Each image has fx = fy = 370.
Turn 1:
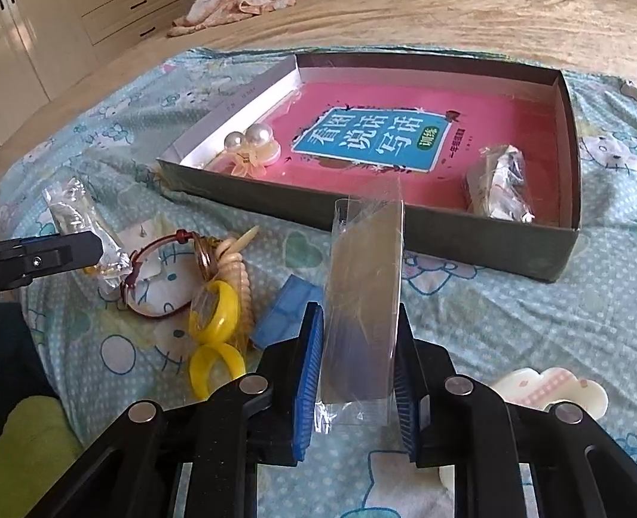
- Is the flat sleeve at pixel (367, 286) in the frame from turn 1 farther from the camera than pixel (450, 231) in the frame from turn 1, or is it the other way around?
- pixel (450, 231) in the frame from turn 1
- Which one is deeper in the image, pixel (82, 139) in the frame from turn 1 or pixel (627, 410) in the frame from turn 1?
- pixel (82, 139) in the frame from turn 1
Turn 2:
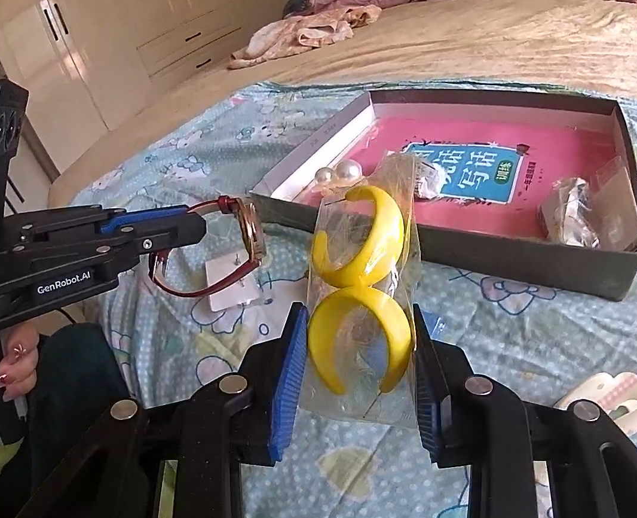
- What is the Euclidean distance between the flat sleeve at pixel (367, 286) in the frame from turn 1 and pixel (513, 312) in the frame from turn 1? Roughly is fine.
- roughly 10 centimetres
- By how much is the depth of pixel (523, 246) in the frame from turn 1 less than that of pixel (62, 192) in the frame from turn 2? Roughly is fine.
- 63 centimetres
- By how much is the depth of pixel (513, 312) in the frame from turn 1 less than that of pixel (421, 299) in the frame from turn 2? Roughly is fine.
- 6 centimetres
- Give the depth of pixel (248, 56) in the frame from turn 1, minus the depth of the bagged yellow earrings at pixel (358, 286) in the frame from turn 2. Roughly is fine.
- 43 centimetres
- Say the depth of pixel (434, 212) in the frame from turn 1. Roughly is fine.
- roughly 18 centimetres
